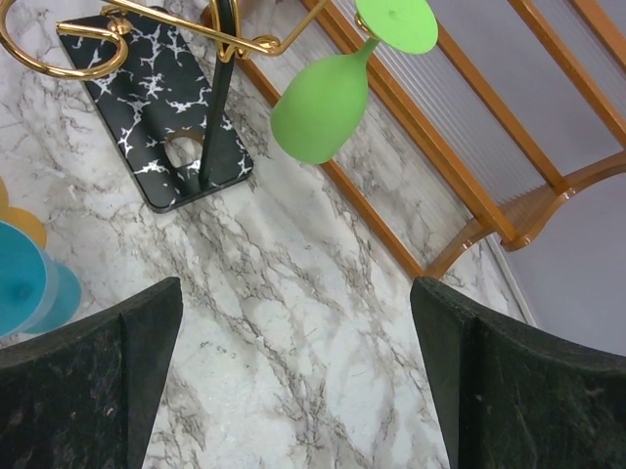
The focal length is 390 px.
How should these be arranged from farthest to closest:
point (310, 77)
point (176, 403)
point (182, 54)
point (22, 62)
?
point (182, 54)
point (176, 403)
point (310, 77)
point (22, 62)

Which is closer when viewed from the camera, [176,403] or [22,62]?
[22,62]

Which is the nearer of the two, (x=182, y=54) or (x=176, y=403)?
(x=176, y=403)

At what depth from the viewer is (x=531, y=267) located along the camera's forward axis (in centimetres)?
61.5

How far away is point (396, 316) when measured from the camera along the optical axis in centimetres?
53.7

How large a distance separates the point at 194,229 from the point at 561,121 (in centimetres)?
47.4

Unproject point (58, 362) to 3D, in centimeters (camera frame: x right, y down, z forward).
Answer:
(-5.1, 2.5, 7.5)

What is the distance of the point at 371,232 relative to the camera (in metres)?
0.56

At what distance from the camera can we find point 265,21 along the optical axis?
0.59 m

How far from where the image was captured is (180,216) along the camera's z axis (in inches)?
18.42

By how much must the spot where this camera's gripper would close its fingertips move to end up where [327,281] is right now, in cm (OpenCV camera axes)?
(2.3, 4.2, 36.5)

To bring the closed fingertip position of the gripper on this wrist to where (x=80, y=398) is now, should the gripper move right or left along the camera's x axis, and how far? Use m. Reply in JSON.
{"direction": "left", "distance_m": 0.044}

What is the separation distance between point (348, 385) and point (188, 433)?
19.6 cm

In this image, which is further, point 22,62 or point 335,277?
point 335,277

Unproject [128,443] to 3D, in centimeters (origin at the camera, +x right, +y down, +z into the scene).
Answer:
(-5.1, 5.6, 10.3)

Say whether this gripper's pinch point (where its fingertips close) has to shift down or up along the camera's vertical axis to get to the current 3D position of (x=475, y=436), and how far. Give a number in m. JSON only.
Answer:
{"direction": "down", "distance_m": 0.031}

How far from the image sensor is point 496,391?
0.274ft

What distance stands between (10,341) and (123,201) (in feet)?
0.59

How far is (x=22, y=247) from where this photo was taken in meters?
0.28

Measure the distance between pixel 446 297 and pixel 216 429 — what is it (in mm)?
391

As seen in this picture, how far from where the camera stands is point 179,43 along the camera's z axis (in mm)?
507

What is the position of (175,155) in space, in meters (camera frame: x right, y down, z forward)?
(-0.175, -0.101, 0.481)

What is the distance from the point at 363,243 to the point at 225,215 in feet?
0.64

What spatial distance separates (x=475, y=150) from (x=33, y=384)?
0.58 meters

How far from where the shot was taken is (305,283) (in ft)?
1.65

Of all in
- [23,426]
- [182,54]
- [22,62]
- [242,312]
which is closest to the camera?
[23,426]

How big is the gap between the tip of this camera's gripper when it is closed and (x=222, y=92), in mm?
218
